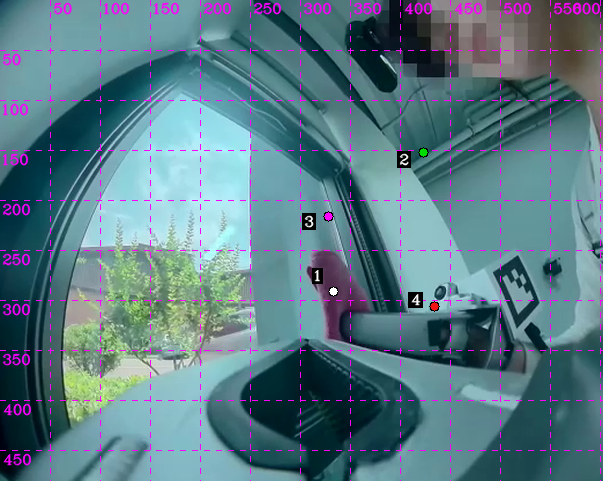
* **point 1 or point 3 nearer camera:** Point 1
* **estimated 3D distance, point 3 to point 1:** 613mm
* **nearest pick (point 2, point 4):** Point 4
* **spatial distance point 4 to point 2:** 2493mm
